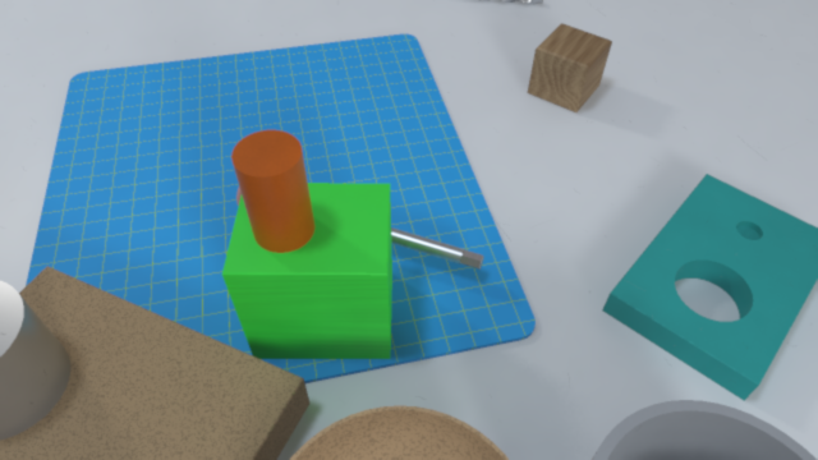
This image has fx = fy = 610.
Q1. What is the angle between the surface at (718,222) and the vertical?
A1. 90°

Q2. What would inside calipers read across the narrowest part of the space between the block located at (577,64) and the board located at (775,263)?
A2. 3.5in

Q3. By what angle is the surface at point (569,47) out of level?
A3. 0°

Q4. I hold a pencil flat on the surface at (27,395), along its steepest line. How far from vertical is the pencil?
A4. 0°

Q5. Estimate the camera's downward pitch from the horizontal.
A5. 50°

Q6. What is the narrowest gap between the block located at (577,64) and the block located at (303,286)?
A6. 6.7in

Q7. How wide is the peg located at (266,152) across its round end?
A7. 0.9in

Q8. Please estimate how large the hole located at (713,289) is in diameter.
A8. 1.4in

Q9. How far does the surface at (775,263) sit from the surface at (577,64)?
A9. 6.1in

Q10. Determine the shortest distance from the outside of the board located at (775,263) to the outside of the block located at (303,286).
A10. 4.0in

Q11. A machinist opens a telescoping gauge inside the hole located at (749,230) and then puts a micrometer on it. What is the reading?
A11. 0.5in

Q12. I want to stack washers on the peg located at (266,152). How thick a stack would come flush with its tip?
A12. 1.6in

